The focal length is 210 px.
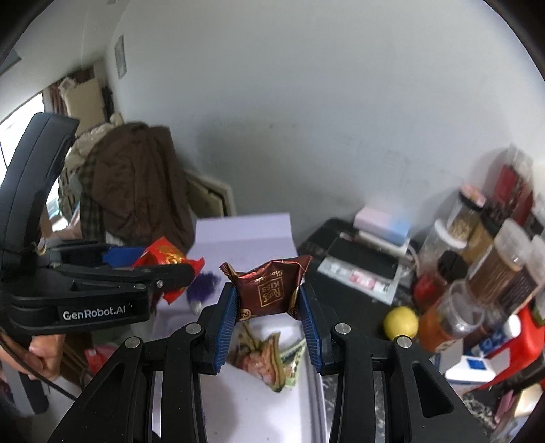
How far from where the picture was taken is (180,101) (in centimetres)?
70.9

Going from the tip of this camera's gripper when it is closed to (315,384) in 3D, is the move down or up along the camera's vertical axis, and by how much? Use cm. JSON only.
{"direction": "down", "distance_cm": 14.3}

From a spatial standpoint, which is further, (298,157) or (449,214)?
(298,157)

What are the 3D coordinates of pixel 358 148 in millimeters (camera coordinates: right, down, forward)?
(181, -171, 374)

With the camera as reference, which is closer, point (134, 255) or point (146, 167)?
point (134, 255)

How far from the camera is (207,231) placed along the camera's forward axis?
1.527 feet

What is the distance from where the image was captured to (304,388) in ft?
0.720

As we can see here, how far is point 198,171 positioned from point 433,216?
0.916 m

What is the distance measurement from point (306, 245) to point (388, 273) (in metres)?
0.177

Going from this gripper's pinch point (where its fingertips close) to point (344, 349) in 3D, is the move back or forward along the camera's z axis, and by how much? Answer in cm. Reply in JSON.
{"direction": "back", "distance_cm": 6.5}

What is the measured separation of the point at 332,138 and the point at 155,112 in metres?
1.062

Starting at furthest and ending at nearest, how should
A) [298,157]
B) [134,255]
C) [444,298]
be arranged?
[298,157] → [444,298] → [134,255]

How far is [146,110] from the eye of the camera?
3.283ft

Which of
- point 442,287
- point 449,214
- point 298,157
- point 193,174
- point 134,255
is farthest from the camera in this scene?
point 193,174

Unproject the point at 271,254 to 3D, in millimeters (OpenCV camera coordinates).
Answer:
(5, 40, 390)

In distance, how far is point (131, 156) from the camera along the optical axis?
1.859ft

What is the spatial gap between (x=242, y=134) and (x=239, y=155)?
8.0 centimetres

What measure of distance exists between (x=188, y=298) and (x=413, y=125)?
0.466 m

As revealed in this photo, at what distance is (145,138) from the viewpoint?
60.3cm

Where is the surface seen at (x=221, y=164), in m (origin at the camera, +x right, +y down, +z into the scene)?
(-0.178, -0.255, 0.747)

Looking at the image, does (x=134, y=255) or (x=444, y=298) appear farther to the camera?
(x=444, y=298)

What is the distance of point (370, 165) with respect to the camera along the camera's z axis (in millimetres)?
376

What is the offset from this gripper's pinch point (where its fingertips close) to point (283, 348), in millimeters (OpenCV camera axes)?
(20, 128, 139)

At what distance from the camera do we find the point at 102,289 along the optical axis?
0.077m

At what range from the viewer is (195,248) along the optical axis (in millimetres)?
430

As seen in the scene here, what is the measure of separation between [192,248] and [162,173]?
0.426m

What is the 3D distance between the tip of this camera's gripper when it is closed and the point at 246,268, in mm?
224
